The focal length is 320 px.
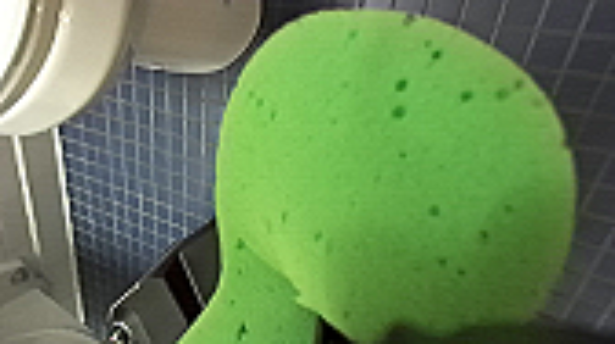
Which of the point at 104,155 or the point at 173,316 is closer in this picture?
the point at 173,316

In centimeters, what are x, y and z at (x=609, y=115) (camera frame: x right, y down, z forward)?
(45.5, -8.7, 46.4)

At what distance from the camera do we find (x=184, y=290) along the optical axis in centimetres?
56.0

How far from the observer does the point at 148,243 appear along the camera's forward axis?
0.95m

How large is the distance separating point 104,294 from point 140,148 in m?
0.64

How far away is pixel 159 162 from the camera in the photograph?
0.83 meters

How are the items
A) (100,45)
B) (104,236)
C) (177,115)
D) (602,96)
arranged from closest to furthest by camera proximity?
(100,45), (602,96), (177,115), (104,236)

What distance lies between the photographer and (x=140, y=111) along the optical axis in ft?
2.62

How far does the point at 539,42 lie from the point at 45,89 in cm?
62.2

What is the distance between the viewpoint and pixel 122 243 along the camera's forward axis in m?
0.99

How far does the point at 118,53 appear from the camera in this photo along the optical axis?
0.30 m

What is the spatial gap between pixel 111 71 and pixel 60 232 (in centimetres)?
98.2

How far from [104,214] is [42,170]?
213 mm

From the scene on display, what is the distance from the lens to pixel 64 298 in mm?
1095

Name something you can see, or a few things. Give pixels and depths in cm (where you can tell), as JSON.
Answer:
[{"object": "bright green soft sponge", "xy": [393, 173]}, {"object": "dark blue small-tiled floor", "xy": [133, 166], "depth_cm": 87.1}]

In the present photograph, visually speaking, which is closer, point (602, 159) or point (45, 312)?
point (602, 159)

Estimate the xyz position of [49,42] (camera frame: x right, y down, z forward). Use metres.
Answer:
(-0.206, -0.110, 0.261)

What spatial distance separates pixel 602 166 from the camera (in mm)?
488
